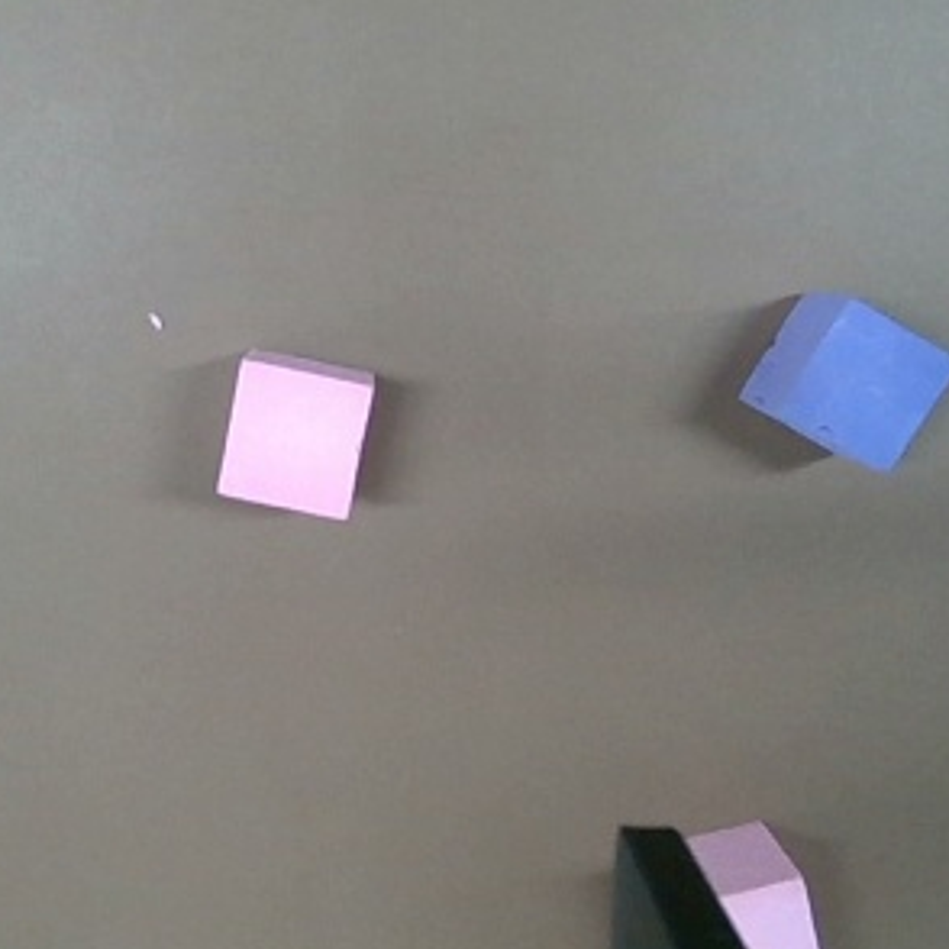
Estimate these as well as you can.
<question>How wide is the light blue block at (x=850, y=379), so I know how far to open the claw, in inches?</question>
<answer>3in.</answer>
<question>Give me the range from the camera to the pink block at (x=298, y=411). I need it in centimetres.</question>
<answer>56cm.</answer>
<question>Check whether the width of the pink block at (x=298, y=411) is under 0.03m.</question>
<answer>No.</answer>
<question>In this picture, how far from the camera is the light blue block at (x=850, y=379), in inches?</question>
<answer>22in.</answer>
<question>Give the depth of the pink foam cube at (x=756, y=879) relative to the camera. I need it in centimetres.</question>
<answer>59cm.</answer>
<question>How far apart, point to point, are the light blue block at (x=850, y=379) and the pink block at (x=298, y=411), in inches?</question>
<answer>10in.</answer>
